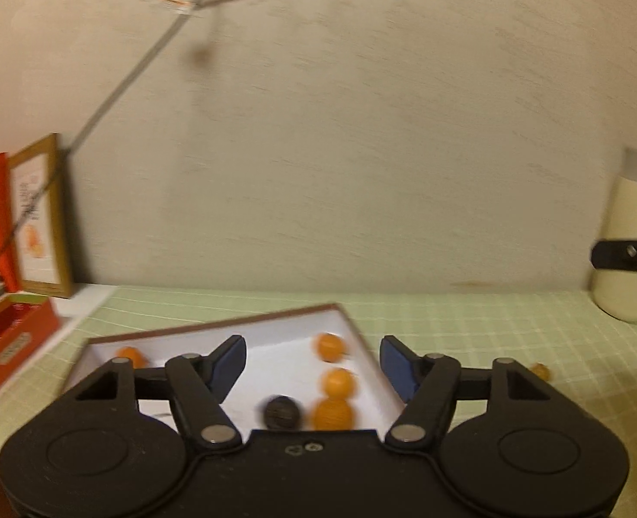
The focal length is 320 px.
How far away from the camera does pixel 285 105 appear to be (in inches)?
17.10

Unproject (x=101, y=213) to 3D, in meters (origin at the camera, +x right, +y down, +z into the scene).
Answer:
(-0.439, -0.093, 0.544)

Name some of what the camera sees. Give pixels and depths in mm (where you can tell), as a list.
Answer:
- counter (474, 331): 383 mm
- shallow white tray (275, 331): 383 mm
- red open box (9, 344)
- small orange fruit (539, 371)
- dark round fruit (282, 412): 254 mm
- dark cable (116, 94)

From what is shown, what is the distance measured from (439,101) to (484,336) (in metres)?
0.33

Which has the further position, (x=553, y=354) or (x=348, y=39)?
(x=348, y=39)

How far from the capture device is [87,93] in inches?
17.80

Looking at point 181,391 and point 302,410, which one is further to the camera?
point 302,410

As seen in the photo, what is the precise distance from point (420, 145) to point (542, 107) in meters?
0.22

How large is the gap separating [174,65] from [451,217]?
0.51 m

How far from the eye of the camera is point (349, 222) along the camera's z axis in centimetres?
48.8

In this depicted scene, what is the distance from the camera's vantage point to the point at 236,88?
431 millimetres

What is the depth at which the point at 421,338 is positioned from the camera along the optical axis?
383mm

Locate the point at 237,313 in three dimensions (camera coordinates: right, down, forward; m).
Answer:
(-0.118, 0.080, 0.456)

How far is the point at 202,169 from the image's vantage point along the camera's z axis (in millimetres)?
486

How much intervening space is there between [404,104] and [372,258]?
0.24 metres

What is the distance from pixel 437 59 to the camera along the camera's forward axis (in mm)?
375

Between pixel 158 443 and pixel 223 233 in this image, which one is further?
pixel 223 233

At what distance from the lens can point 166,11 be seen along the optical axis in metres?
0.38
